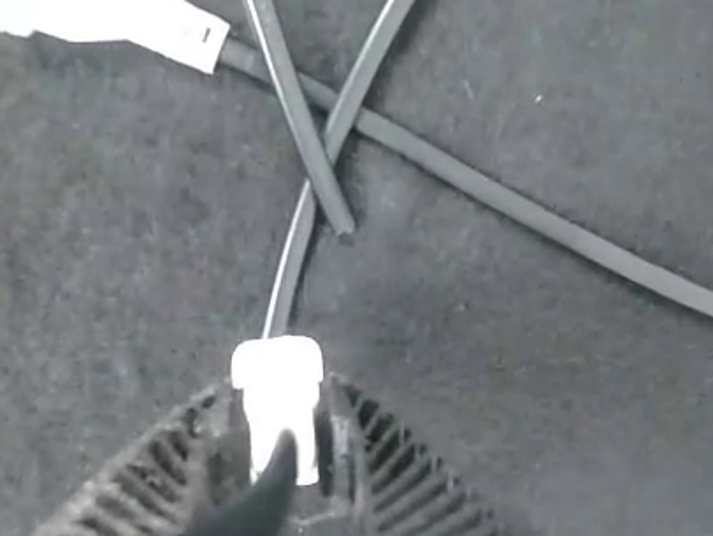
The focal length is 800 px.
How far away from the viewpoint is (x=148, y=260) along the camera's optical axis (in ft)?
0.513

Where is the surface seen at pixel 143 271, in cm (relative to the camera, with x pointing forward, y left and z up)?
(15.7, 4.2, -0.1)

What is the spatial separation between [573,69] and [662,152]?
2.4 centimetres

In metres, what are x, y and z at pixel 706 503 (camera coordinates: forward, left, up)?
(0.169, -0.074, -0.050)

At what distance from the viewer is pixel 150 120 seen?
0.502ft

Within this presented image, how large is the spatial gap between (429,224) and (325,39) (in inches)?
1.59

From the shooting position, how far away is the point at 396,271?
15.9 centimetres

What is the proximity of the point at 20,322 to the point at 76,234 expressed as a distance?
0.021 metres

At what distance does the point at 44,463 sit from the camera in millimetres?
161

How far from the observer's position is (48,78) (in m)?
0.151

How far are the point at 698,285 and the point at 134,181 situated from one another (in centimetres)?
11.4

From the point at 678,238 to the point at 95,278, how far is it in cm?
11.6

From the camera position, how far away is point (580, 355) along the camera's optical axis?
0.164 m

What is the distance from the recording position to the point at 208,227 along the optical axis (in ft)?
0.513

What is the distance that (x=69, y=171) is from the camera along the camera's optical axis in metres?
0.153

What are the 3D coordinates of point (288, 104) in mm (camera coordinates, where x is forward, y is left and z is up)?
(153, 13, 31)

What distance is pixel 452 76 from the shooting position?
0.510 feet

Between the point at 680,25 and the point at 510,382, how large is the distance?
0.076 meters
